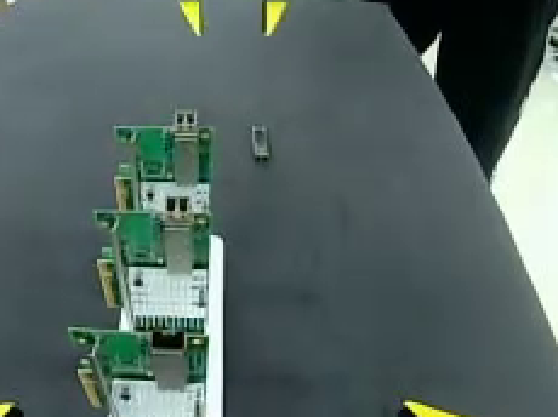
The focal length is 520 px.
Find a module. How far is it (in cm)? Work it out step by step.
Location: (146, 376)
Edge pixels: (81, 380), (204, 386)
Size in pixels = sqrt((204 - 81)^2 + (386 - 380)^2) = 123 px
Actual size ≈ 6.1 cm
Distance from the camera = focal length * actual size / size in pixels = 520 * 6.1 / 123 = 25.8 cm
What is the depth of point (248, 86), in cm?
62.1
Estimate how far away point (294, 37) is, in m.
0.71
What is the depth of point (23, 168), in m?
0.51
